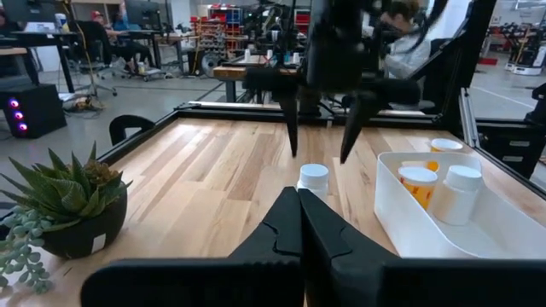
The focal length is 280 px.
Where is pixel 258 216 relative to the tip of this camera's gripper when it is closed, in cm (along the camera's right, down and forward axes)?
(-3.4, 6.5, 27.5)

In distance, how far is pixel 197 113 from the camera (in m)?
0.785

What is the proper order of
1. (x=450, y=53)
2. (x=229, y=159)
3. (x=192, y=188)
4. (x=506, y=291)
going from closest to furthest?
(x=506, y=291) < (x=192, y=188) < (x=229, y=159) < (x=450, y=53)

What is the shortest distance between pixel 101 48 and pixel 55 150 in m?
2.152

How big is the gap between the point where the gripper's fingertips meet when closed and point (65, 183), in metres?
0.249

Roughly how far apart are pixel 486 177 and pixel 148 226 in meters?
0.571

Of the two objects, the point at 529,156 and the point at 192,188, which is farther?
the point at 529,156

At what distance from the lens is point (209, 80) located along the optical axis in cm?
510.3

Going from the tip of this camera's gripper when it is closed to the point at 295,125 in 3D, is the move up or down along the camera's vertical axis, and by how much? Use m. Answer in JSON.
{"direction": "up", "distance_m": 0.054}

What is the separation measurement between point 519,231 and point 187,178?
1.489 feet

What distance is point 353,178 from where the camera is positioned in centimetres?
48.4

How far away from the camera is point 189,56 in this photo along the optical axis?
15.732 ft

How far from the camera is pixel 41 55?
345.5cm

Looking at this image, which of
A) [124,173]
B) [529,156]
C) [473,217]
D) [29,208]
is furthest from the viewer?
[529,156]

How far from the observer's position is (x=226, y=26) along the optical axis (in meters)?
4.475

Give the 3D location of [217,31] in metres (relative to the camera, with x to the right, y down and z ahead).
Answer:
(-0.936, -2.043, 4.520)

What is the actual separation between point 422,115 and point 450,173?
1.544 feet

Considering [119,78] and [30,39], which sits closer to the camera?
[30,39]

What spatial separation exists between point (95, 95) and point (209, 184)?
13.421 ft

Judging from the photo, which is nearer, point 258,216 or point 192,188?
point 258,216

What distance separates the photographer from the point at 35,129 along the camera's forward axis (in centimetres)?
275.0

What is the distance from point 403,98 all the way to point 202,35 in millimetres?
4901

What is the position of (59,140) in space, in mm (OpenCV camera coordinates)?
(-2145, -151, 2719)

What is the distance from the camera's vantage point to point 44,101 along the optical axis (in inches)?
111.40

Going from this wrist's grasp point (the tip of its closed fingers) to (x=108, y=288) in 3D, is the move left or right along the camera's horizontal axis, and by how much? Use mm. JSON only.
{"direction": "left", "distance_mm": 32}

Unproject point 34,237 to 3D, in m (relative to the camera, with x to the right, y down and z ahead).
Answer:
(-0.227, 0.077, 0.258)

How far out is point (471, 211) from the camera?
35.2 cm
